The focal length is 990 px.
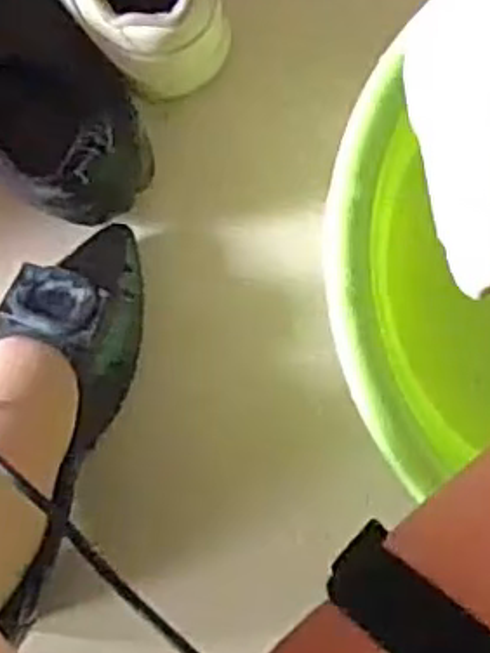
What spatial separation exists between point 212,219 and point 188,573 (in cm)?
21.6

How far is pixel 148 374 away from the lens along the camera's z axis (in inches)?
24.11

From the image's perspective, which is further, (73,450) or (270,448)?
(270,448)

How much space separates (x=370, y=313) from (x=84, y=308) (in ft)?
0.60

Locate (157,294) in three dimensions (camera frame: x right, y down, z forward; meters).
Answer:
(-0.053, -0.020, 0.611)

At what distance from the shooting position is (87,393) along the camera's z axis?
22.79 inches

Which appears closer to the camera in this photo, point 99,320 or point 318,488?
point 99,320

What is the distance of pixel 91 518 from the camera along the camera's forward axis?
1.958 ft

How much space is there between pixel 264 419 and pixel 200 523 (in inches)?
2.86

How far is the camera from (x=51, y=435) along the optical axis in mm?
561

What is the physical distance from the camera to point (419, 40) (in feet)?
1.07

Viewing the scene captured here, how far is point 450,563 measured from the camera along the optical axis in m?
0.29

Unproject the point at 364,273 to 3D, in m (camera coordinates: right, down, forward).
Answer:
(0.058, -0.026, 0.483)

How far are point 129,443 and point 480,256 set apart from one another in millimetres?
345

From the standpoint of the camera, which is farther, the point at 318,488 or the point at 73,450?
the point at 318,488

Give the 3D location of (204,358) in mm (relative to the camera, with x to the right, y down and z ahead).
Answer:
(-25, 19, 624)

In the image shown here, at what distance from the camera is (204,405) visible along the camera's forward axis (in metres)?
0.62

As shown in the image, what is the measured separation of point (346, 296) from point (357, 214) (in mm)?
40

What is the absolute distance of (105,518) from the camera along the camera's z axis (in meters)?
0.60

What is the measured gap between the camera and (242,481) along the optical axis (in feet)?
2.08

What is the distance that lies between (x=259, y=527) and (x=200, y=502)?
4.2 cm
